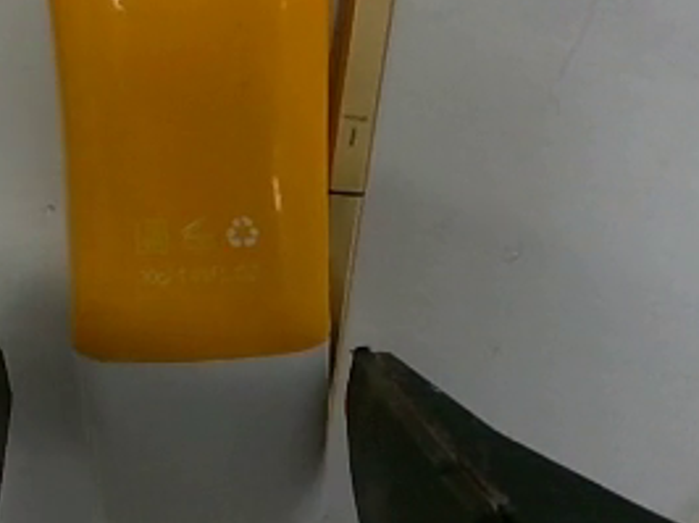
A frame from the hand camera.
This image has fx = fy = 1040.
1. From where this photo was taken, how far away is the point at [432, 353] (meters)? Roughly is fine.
0.16
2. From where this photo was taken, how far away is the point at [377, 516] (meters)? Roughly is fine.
0.13
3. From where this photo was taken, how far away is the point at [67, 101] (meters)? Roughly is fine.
0.13
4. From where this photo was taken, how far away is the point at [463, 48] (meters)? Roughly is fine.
0.15
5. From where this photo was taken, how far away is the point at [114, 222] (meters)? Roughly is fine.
0.13
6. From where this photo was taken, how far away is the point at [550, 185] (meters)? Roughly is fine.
0.16
